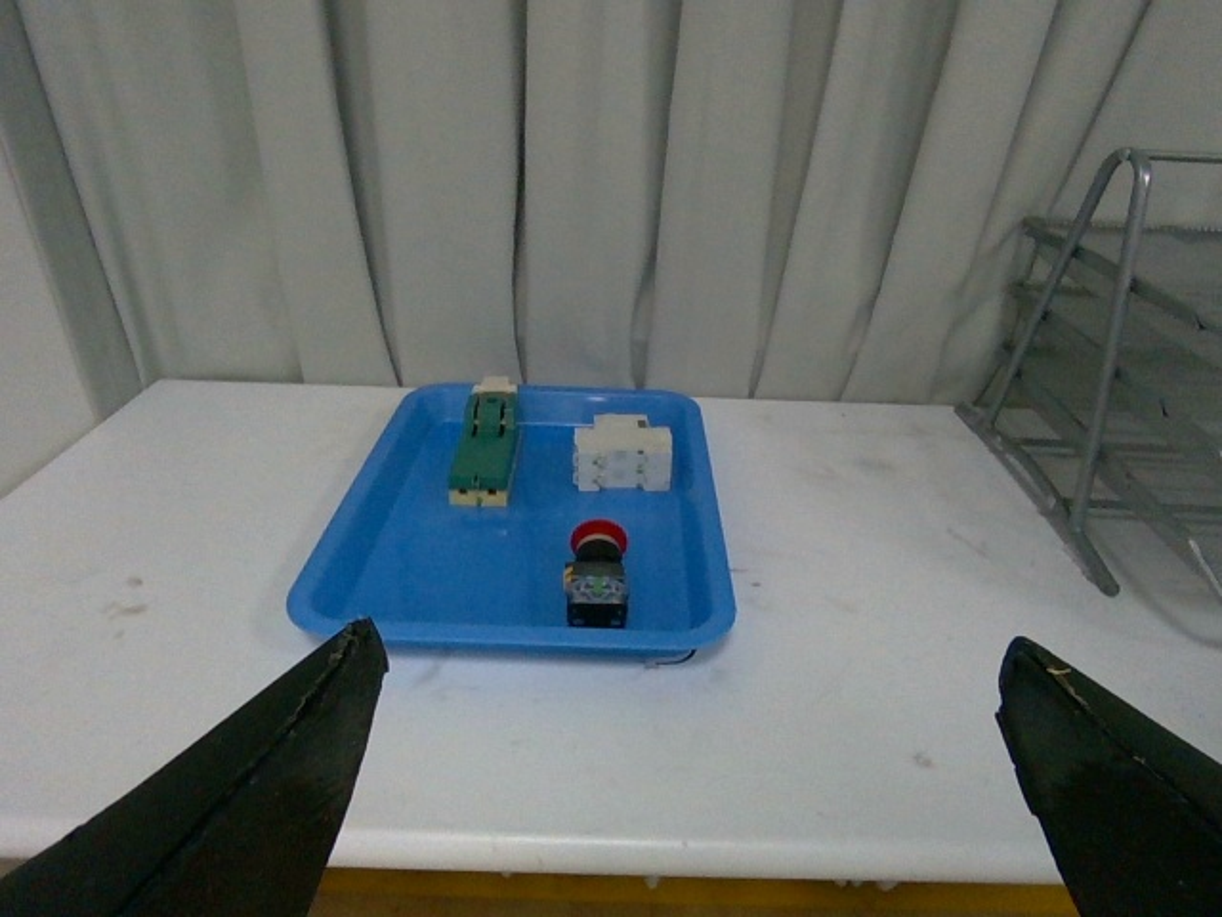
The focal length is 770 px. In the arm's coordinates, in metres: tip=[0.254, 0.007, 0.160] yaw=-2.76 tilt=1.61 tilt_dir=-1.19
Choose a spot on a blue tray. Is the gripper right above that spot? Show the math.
Blue tray: pixel (443, 574)
Spot straight below the gripper: below the image
Gap right in the image ≈ -0.110 m
Gap up in the image ≈ 0.340 m
Image right, in the arm's axes = (cos(yaw), sin(yaw)) = (cos(-2.76), sin(-2.76)) = (-0.928, -0.372)
Image up, in the arm's axes = (-sin(yaw), cos(yaw)) = (0.372, -0.928)
Move = gap right × image right + gap up × image up = -0.110 × (-0.928, -0.372) + 0.340 × (0.372, -0.928) = (0.229, -0.275) m
New position = tip + move = (0.254, 0.007) + (0.229, -0.275) = (0.483, -0.268) m
Length of the move = √(0.229² + (-0.275)²) = 0.358 m
Lined up (within 0.02 m)? 0.358 ≥ 0.02, so no
